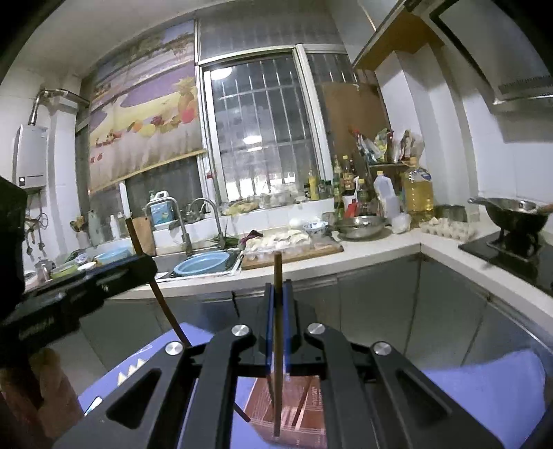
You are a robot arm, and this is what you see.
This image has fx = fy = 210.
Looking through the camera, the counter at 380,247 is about 752 mm away.
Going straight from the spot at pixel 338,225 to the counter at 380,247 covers 247 mm.
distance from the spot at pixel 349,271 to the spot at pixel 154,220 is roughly 1164 mm
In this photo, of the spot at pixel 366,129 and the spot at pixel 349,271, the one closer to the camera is the spot at pixel 349,271.
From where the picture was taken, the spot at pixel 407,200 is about 890 mm away.
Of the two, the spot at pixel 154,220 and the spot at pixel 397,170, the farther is the spot at pixel 154,220.
